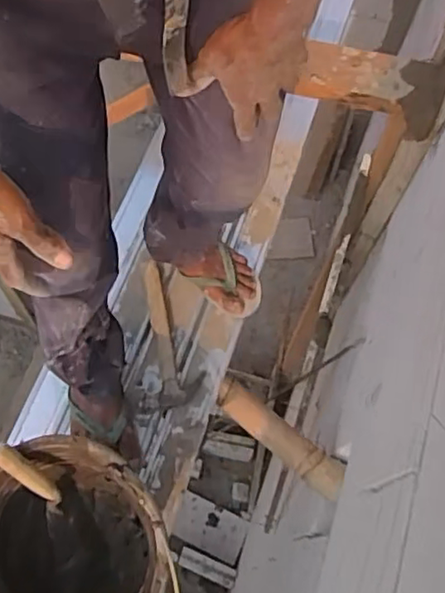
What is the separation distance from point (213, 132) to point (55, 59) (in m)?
0.211

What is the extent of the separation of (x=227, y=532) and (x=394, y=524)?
7.228 feet

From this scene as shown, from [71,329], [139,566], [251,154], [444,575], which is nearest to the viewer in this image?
[444,575]

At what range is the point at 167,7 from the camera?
49.1cm

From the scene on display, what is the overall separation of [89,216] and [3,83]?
192mm

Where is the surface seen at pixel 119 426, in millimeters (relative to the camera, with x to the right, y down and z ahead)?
(-182, 223, 1060)

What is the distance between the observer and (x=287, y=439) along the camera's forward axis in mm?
1154

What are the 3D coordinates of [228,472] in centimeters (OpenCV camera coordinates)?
(1.3, 79.4, 284.1)

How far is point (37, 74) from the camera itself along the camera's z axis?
0.529 meters

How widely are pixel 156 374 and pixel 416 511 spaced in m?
0.621

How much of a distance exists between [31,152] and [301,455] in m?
0.754

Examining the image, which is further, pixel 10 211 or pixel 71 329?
pixel 71 329

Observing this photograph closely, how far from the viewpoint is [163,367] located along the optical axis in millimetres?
1126

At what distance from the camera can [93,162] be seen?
66.0cm

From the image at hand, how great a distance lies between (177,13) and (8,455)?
644 mm

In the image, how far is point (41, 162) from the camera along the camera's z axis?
0.611 meters

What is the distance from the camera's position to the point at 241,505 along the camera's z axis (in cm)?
273.9

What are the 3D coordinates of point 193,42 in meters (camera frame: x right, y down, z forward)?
(-0.029, -0.244, 0.575)

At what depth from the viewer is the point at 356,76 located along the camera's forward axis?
3.808 feet

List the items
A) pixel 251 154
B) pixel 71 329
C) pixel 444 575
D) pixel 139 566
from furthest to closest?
pixel 139 566 > pixel 71 329 > pixel 251 154 > pixel 444 575

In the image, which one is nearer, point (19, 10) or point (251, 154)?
point (19, 10)

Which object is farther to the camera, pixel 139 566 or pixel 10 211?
pixel 139 566

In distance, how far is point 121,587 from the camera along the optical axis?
92.6 cm
